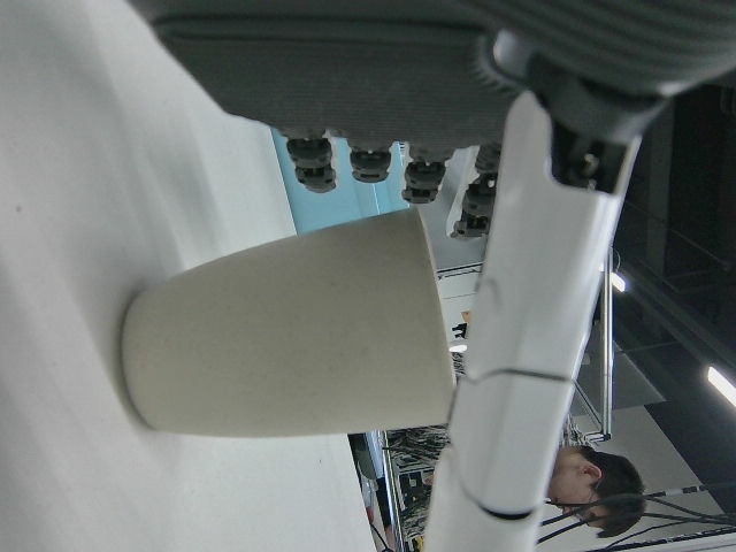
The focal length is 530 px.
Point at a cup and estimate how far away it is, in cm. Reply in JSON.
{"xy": [289, 334], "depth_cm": 15.9}
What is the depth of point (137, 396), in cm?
17.5
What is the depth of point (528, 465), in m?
0.10
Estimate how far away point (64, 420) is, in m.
0.14
